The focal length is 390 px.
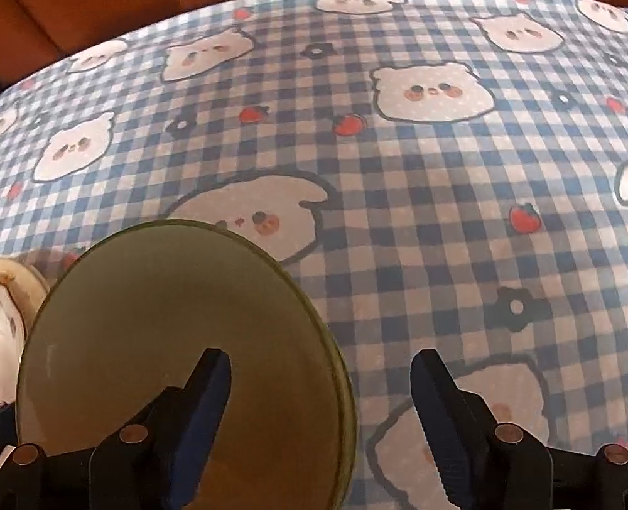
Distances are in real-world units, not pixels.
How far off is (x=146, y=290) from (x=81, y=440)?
6.5cm

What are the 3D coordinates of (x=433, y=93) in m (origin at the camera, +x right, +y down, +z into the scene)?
(0.096, -0.132, 0.285)

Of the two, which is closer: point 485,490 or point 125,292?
point 485,490

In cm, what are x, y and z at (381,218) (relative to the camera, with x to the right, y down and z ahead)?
(4.2, -2.3, 23.7)

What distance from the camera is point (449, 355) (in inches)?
7.67

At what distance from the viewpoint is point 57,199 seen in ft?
0.94

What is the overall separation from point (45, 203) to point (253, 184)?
0.20 metres

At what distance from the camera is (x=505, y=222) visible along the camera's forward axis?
22.5cm

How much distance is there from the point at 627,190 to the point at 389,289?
0.693 ft

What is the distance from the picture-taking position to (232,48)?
34.9 cm

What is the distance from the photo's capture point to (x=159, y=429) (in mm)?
76

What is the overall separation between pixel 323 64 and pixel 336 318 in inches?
9.06

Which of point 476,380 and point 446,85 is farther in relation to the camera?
point 446,85

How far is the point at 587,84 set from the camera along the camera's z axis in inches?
10.95

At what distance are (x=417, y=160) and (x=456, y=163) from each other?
0.091ft

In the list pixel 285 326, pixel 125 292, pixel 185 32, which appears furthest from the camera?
pixel 185 32

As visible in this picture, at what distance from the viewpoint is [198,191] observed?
26.6cm

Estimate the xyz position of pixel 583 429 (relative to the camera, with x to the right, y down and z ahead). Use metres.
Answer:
(0.152, 0.098, 0.162)

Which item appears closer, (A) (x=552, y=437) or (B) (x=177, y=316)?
(B) (x=177, y=316)

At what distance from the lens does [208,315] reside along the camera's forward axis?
126 mm

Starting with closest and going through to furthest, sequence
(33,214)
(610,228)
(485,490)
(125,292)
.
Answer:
(485,490)
(125,292)
(610,228)
(33,214)

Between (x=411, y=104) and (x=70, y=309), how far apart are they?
26.9cm

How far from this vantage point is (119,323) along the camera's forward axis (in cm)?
13.0
